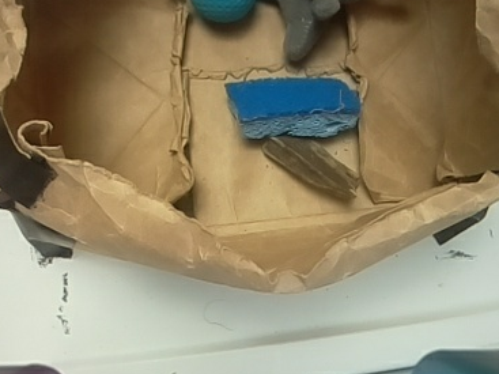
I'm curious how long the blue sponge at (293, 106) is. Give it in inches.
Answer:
2.8 inches
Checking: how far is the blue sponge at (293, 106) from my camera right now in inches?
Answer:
9.6 inches
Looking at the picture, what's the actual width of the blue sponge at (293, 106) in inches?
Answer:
1.3 inches
